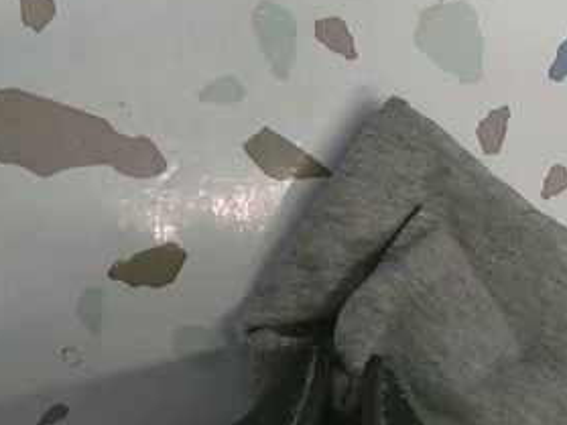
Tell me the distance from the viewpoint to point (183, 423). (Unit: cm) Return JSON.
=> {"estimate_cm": 15.0}
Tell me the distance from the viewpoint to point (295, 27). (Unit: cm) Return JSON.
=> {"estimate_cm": 14.5}
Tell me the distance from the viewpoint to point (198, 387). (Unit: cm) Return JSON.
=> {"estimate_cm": 15.0}
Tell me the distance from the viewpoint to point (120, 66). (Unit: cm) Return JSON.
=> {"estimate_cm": 13.3}
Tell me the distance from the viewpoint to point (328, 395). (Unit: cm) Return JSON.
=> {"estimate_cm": 13.7}
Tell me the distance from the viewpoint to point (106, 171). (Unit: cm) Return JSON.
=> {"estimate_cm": 13.5}
